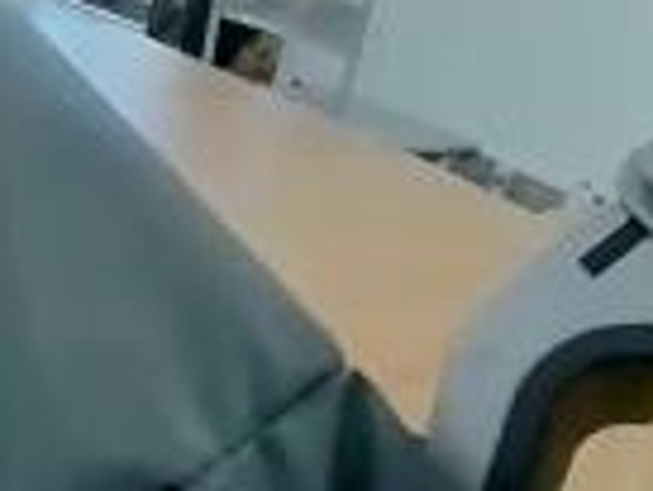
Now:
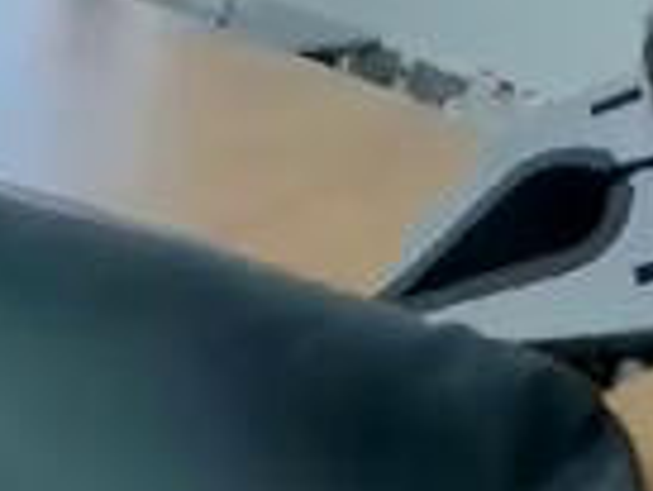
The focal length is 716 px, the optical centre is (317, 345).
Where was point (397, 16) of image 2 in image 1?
[498, 128]
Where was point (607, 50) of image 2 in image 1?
out of view
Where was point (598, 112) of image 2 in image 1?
moved
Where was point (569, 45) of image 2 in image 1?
out of view
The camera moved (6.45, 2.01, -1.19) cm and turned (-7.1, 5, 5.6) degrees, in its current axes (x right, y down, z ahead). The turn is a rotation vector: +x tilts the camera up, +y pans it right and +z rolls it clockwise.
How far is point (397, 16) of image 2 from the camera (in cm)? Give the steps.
Same point in image 1: (498, 128)
Lens distortion: too large to triangulate
Depth by eye ≈ 266.7 cm
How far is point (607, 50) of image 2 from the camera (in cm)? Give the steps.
Same point in image 1: out of view, so can't triangulate
Depth by eye ≈ 236.6 cm
